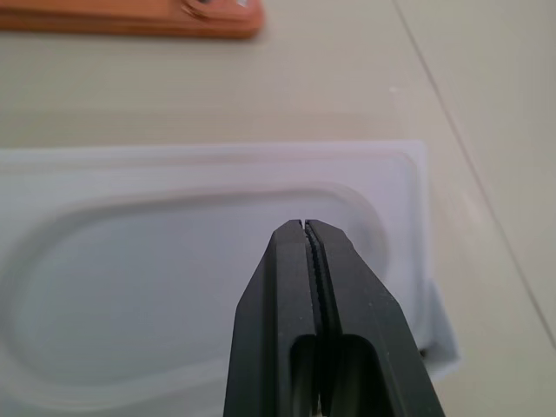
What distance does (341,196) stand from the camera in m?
0.14

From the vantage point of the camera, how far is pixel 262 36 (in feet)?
0.62

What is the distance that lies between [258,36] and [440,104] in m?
0.13

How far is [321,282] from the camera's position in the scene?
0.07m

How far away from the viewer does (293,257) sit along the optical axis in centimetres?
7.3

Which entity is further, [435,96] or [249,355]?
[435,96]

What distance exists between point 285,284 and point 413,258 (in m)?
0.10

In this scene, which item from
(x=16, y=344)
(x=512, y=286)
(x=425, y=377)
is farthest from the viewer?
(x=512, y=286)

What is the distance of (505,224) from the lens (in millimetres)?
210

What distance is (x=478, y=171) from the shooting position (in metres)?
0.22

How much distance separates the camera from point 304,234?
0.08m

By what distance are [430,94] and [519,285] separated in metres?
0.13

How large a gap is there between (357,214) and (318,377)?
0.271 ft

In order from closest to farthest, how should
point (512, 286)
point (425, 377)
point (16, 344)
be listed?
point (425, 377), point (16, 344), point (512, 286)

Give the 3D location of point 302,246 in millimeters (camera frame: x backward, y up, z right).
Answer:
(-77, -8, 7)

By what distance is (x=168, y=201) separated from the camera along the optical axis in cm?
12.2

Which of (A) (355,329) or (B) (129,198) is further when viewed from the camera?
(B) (129,198)

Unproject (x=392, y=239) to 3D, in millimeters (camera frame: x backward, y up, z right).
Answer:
(-142, -13, 49)

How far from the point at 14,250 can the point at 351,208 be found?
0.12 m

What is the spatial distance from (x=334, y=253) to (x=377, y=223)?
0.07 meters

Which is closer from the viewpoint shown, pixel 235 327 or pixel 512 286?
pixel 235 327

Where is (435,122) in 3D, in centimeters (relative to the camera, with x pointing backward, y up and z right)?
(-21.7, 5.5, 10.3)

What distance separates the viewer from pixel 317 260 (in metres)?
0.07
